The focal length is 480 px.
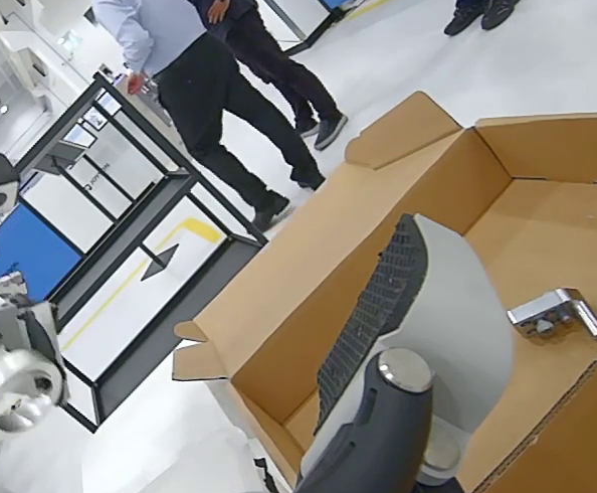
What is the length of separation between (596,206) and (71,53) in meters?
6.070

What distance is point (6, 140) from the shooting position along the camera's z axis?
16.415ft

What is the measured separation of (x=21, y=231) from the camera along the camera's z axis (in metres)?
2.678

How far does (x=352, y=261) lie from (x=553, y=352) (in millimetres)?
158

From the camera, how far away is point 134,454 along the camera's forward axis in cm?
57.5

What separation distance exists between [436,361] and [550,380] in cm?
29.5

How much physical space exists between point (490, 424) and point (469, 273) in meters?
0.287

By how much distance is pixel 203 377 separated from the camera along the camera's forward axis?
17.71 inches

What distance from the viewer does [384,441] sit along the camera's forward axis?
0.078m

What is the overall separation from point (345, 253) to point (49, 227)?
9.131 feet

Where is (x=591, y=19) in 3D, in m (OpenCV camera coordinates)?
(1.047, -0.814, 2.034)

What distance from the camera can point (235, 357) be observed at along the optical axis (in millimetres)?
483

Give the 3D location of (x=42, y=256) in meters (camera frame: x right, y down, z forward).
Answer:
(-1.590, 0.108, 2.755)

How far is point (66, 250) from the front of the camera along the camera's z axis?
2823 millimetres

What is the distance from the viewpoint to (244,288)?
2.151 ft

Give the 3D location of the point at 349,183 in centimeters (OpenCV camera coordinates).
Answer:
(5.9, -7.5, 68.2)

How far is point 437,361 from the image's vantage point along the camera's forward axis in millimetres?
95
